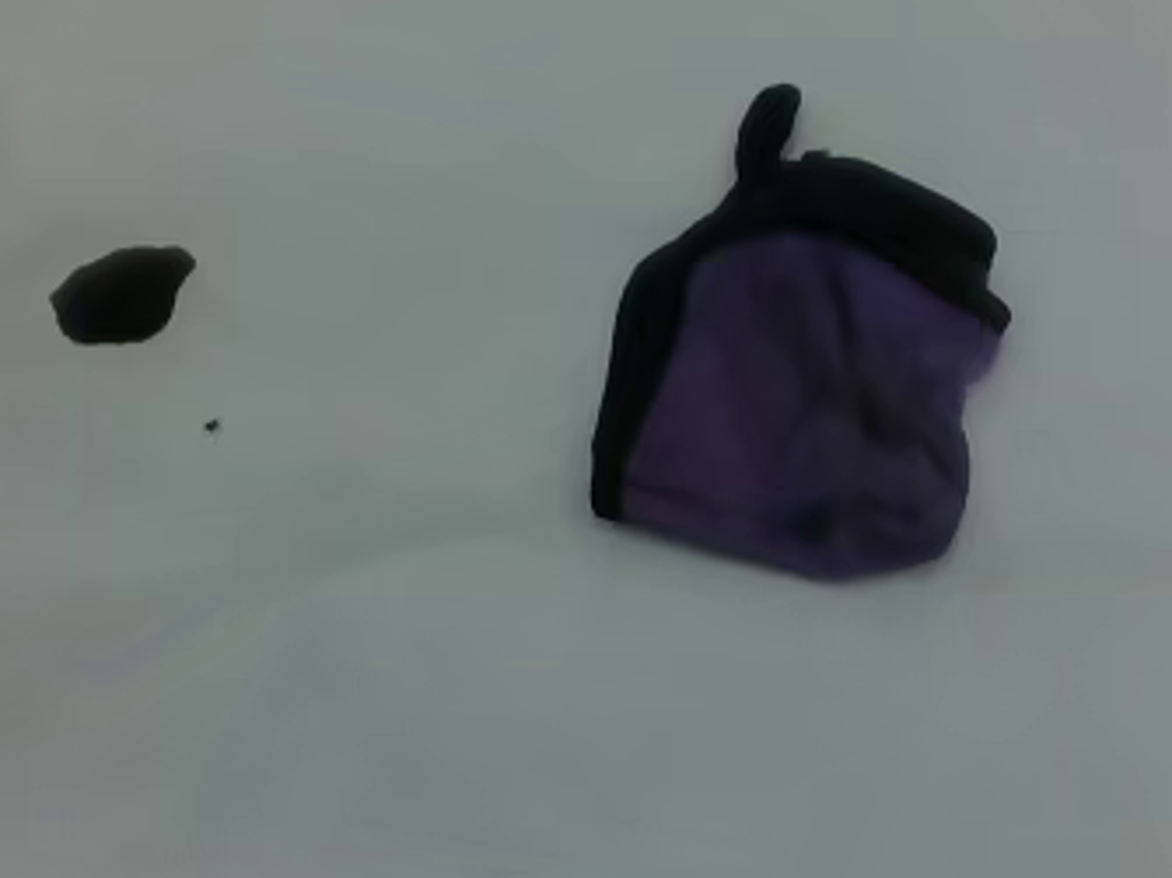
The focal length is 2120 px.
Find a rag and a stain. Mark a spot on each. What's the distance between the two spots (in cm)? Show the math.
Rag: at (802, 386), depth ≈ 56.3 cm
Stain: at (120, 295), depth ≈ 61.7 cm
Difference in the image plane ≈ 19.3 cm
Depth difference = 61.7 − 56.3 = 5.4 cm
Distance = √(difference in the image plane² + depth difference²) = √(19.3² + 5.4²) = 20.0 cm
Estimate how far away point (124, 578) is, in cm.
56.4
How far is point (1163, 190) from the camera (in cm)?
61.4
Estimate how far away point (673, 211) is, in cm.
62.1
